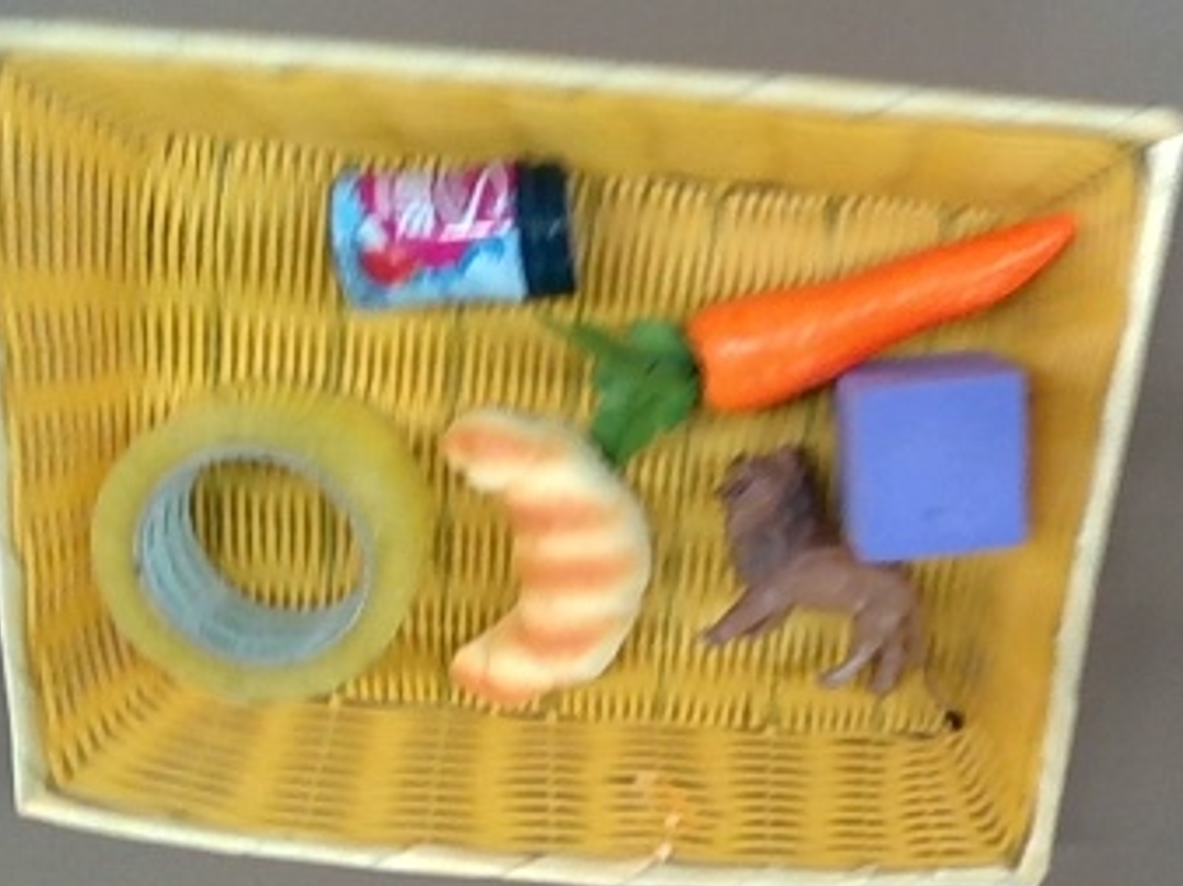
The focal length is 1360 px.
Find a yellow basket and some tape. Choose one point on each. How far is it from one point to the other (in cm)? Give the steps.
Yellow basket: at (134, 173), depth ≈ 47.4 cm
Tape: at (236, 646), depth ≈ 49.7 cm
Gap across the image ≈ 17.0 cm
Depth gap = 49.7 − 47.4 = 2.3 cm
Distance = √(gap across the image² + depth gap²) = √(17.0² + 2.3²) = 17.2 cm
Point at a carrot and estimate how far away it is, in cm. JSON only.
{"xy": [764, 348], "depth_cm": 47.1}
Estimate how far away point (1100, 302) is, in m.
0.440
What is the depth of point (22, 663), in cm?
46.3
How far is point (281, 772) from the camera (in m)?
0.509
